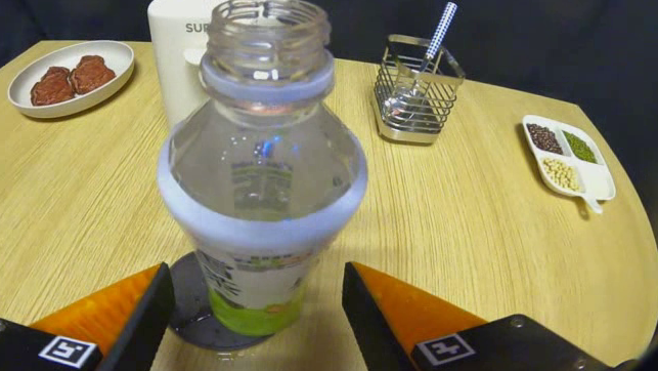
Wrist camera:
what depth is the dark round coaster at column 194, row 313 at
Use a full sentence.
The depth of the dark round coaster at column 194, row 313 is 18 cm.
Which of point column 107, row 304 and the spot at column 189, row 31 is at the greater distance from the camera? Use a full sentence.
Of point column 107, row 304 and the spot at column 189, row 31, the one sitting further away is the spot at column 189, row 31.
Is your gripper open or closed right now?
It's open.
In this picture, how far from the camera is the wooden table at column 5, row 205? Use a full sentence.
As far as I can tell, the wooden table at column 5, row 205 is 21 cm from the camera.
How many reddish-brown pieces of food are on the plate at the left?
Two.
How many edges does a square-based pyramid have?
Eight edges.
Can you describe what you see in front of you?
I see a clear, uncapped bottle with a green-bottomed label between my gripper's fingers on a wooden table, with a plate of reddish-brown food, a white container, a wire basket holding a utensil, and a divided white dish of beans behind it.
